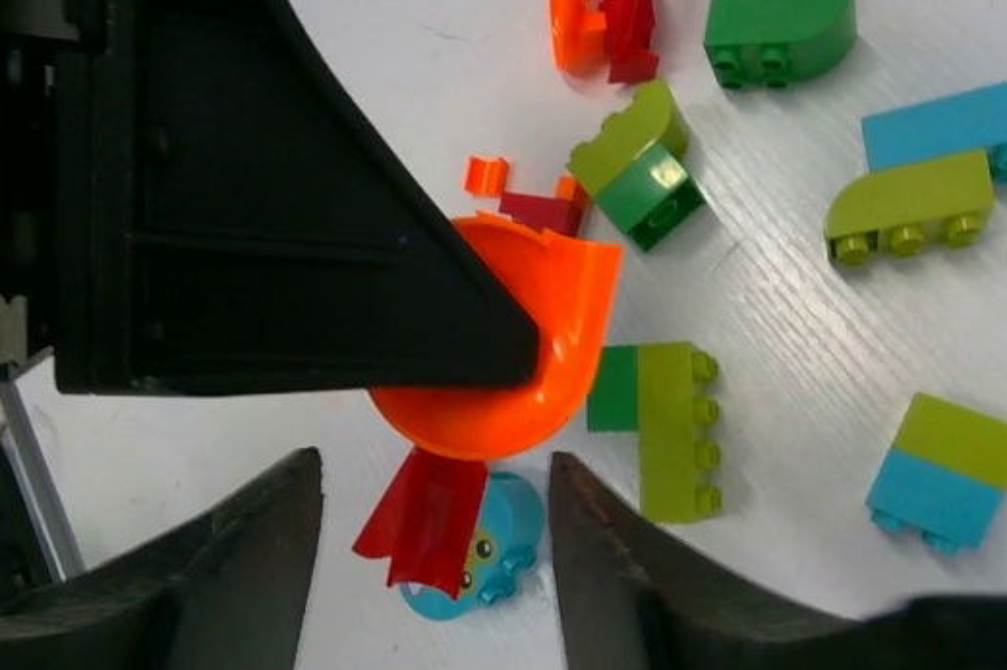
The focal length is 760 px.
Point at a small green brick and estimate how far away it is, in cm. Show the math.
Position in the image: (982, 446)
Opposite edges: (952, 469), (972, 411)
Span in the image = √((972 - 952)² + (469 - 411)²) = 61 px
True span ≈ 1.8 cm
Depth = focal length × true span / span in the image = 760 × 1.8 / 61 = 22.4 cm
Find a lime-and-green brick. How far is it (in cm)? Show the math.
Position in the image: (679, 456)
Opposite edges: (677, 342), (681, 522)
Span in the image = √((681 - 677)² + (522 - 342)²) = 180 px
True span ≈ 6.2 cm
Depth = focal length × true span / span in the image = 760 × 6.2 / 180 = 26.2 cm
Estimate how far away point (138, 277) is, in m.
0.114
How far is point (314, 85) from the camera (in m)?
0.125
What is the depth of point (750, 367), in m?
0.283
